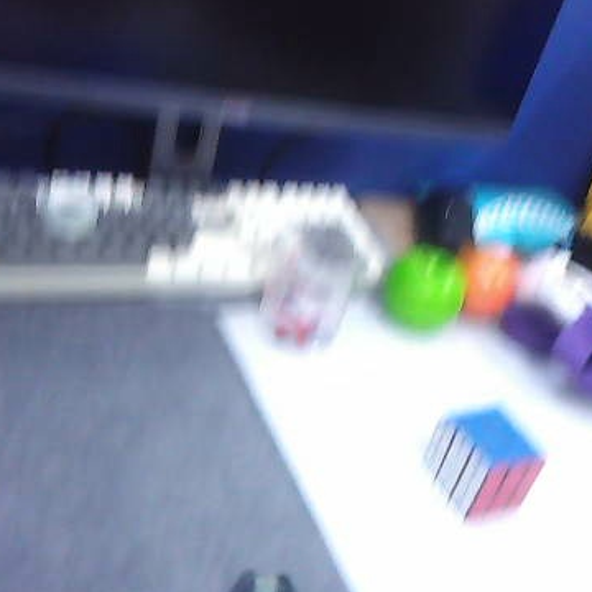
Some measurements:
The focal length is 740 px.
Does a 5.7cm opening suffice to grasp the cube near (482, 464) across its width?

no

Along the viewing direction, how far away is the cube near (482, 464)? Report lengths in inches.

approximately 19.9in

